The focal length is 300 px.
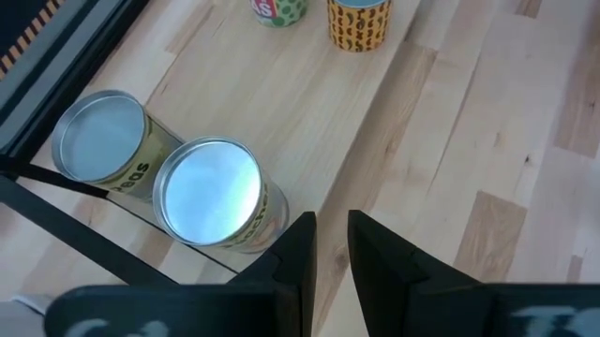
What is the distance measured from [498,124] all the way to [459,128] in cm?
4.0

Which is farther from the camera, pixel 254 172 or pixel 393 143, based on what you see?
pixel 393 143

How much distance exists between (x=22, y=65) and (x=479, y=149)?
1.879 ft

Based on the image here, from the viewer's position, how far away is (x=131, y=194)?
0.734 feet

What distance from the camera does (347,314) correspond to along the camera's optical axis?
0.916ft

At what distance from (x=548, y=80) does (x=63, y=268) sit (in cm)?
56.6

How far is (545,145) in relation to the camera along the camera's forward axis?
30.5 centimetres

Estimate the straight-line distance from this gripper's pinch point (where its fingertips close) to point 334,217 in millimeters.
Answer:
202

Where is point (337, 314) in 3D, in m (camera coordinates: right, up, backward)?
(0.032, -0.132, -0.280)

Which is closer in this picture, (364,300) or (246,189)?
(364,300)

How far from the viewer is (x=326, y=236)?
0.996ft

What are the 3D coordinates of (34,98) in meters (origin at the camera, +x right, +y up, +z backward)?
(-0.339, 0.092, -0.378)

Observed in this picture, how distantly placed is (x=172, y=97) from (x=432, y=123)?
0.309m

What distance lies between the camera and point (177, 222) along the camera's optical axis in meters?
0.179

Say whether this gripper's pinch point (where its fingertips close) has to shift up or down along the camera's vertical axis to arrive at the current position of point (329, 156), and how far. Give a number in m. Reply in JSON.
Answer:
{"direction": "up", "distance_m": 0.033}

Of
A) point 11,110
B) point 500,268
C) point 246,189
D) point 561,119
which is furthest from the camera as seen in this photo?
point 11,110

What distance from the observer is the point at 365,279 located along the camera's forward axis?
0.084 meters

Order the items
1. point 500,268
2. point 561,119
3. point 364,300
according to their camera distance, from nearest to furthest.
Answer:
point 364,300 < point 500,268 < point 561,119

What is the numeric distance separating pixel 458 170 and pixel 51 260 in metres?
0.448

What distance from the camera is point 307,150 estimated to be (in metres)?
0.286

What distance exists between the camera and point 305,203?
0.886 ft

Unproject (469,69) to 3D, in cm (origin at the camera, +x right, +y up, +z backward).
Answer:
(18.9, 11.6, -34.2)

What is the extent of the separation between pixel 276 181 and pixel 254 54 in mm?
147

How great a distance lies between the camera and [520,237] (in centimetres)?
28.2

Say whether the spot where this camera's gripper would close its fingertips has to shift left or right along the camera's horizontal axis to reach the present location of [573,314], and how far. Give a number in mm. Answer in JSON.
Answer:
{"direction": "right", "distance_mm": 22}

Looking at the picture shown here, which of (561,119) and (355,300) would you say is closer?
(355,300)

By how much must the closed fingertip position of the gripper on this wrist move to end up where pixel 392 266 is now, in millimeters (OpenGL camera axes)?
(9, -1, 44)
